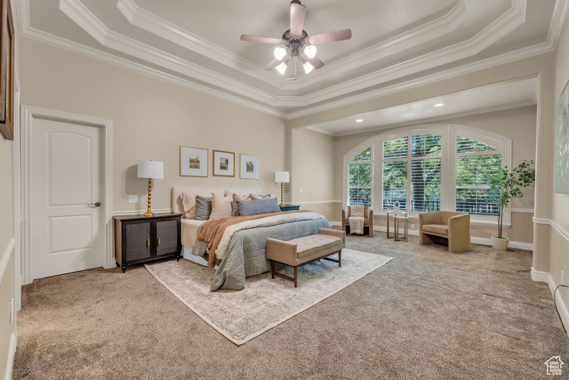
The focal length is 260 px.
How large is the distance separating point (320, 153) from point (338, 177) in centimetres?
103

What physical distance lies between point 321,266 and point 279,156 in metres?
3.17

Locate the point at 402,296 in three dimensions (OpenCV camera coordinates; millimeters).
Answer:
(1250, 1124, 2723)

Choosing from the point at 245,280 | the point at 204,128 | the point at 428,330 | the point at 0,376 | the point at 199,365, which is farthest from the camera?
the point at 204,128

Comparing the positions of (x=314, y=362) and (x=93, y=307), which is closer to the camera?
(x=314, y=362)

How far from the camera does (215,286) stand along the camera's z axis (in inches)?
109

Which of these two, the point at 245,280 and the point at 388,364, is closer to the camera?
the point at 388,364

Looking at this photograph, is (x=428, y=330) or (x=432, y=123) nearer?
(x=428, y=330)

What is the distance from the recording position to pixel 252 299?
2596 millimetres

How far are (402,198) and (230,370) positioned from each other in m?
5.97

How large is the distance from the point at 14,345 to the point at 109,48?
3384 millimetres

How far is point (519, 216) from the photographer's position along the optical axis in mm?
4988

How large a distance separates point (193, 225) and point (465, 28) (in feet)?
14.3

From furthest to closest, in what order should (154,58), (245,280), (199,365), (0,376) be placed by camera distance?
(154,58), (245,280), (199,365), (0,376)

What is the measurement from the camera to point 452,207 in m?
5.77

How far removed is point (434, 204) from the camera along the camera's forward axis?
238 inches

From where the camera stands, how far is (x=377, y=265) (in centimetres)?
377

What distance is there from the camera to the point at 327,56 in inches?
161

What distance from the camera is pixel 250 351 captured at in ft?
5.85

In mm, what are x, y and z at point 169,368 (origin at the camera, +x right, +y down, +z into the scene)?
(-725, 1123, 1624)

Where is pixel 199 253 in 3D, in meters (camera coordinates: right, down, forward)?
(-1.11, 0.83, 3.34)

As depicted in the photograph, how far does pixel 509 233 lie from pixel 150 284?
6.37 metres

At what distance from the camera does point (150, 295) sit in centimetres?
271
